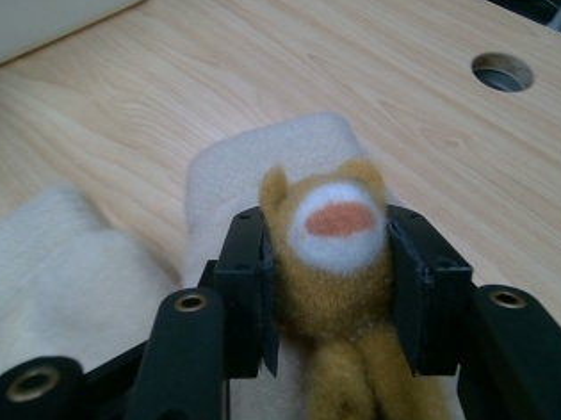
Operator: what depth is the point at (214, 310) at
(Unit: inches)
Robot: 2.6 in.
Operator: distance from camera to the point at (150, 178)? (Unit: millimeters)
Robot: 255 mm.
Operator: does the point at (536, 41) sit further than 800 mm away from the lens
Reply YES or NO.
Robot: NO.
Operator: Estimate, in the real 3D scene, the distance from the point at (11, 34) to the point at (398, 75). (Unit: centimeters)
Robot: 30.7 cm.
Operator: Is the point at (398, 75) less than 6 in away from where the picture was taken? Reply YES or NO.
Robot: NO.
